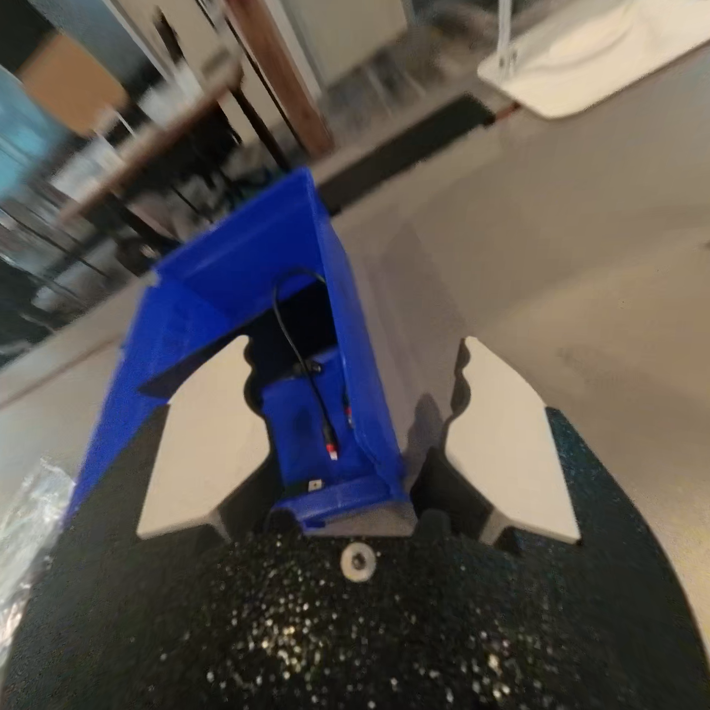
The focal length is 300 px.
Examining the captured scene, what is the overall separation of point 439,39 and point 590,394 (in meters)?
3.288

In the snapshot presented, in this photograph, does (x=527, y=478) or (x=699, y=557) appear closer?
(x=527, y=478)

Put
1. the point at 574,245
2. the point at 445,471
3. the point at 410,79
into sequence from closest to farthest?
the point at 445,471, the point at 574,245, the point at 410,79

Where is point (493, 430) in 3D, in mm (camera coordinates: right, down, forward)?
(37, 20, 79)

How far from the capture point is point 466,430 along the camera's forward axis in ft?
0.260

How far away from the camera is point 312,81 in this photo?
9.476ft

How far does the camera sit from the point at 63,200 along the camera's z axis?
11.456 feet

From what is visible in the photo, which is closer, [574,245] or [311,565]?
[311,565]

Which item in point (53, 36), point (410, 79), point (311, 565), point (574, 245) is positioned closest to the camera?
point (311, 565)

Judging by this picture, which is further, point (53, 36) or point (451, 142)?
point (53, 36)

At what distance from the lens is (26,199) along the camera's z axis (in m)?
3.425

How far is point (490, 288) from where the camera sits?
0.824 ft

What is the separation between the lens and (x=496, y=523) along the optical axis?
6.1 cm

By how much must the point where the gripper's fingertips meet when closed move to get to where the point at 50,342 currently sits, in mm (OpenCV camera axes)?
(-732, -20, 571)

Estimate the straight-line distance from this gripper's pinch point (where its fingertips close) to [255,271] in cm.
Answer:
26.9

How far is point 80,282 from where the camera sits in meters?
3.697

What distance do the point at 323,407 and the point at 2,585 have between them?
40.7cm

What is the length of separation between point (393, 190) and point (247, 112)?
1.682 meters

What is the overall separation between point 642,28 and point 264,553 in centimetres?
55.5

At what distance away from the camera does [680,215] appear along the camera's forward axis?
210mm

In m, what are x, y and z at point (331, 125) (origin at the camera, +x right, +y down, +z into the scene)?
(-0.190, -1.879, 2.444)

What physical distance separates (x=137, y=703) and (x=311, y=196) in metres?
0.281

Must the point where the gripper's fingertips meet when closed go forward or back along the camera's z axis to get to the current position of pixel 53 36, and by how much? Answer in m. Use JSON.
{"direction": "forward", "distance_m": 0.956}

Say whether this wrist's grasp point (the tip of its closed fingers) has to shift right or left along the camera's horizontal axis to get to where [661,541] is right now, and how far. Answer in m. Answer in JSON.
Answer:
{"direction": "right", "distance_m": 0.147}

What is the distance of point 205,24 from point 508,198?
374.9 centimetres

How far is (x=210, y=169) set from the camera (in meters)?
2.088

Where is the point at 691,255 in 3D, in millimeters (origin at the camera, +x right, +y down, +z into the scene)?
(220, -65, 195)
